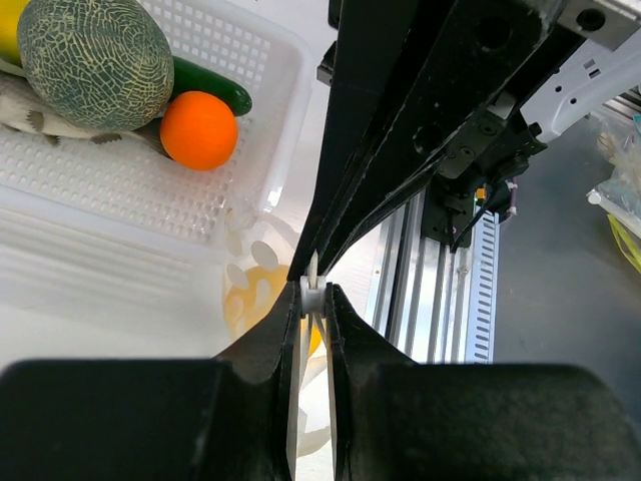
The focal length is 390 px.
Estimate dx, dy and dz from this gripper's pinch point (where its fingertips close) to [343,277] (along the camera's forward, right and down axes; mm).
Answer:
(298, 26, 18)

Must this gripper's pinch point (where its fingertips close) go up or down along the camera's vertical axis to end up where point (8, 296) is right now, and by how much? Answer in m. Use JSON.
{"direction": "down", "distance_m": 0.027}

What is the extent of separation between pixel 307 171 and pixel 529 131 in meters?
0.24

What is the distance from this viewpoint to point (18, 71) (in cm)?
35.8

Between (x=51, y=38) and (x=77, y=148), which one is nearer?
(x=51, y=38)

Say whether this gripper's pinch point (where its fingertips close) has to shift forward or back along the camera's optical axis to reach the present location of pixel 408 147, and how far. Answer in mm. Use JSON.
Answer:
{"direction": "back", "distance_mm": 30}

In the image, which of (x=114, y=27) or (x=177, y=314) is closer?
(x=114, y=27)

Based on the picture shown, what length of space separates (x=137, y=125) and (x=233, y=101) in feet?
0.34

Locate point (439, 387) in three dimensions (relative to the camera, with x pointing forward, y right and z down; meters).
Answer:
(0.032, 0.010, 0.012)

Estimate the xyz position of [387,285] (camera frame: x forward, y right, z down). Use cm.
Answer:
(46.2, 7.7, 4.8)

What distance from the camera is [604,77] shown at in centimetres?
34.8

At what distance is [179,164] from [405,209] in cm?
27.8

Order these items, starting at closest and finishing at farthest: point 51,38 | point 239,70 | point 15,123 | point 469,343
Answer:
point 51,38 → point 15,123 → point 239,70 → point 469,343

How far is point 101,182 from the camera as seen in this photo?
1.287 ft

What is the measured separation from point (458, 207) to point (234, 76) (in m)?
0.32

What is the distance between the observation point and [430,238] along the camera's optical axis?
0.50 metres

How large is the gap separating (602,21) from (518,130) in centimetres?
33.4

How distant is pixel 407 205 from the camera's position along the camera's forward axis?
20.02 inches

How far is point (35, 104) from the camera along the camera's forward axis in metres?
0.36

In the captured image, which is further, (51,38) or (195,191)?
(195,191)

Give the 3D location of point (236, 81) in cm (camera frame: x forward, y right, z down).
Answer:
(44.0, -9.6, -18.4)

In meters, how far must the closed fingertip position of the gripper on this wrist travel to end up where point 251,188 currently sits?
0.25

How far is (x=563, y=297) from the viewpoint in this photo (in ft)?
1.76

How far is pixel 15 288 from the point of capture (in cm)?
34.6

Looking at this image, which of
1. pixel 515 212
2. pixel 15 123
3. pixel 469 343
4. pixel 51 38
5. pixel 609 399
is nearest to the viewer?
pixel 609 399

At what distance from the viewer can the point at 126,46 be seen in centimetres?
30.9

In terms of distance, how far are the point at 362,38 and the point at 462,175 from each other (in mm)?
423
